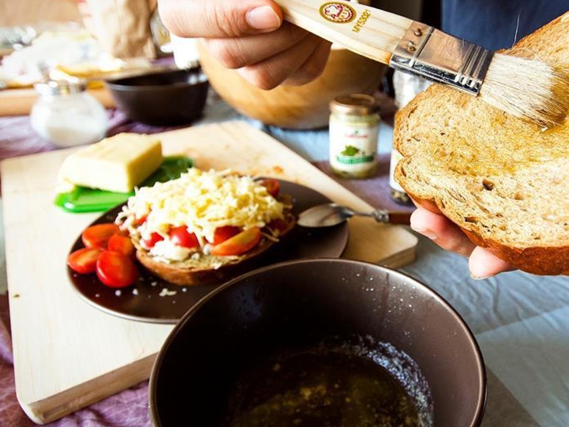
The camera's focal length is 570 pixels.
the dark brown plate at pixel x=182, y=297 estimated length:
19 centimetres
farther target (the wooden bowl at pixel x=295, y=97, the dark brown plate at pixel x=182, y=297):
the wooden bowl
